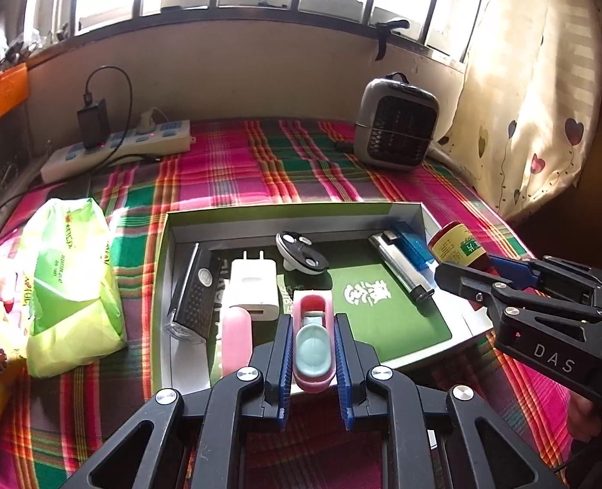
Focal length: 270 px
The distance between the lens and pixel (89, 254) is 156 mm.
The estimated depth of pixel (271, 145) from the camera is 379 mm.
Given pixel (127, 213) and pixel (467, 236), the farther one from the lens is pixel (127, 213).
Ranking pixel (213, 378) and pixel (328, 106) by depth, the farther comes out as pixel (328, 106).
